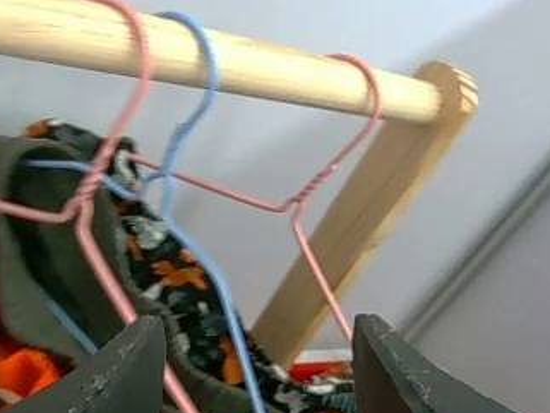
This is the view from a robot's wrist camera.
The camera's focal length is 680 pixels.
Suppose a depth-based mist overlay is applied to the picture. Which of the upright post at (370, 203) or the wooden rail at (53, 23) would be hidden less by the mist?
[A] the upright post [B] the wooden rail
B
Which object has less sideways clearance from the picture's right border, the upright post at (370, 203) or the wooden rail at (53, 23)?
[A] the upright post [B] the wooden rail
A
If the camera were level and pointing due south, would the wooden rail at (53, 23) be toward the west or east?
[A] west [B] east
B
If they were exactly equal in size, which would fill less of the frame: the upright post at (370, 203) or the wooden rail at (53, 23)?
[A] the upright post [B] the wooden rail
A
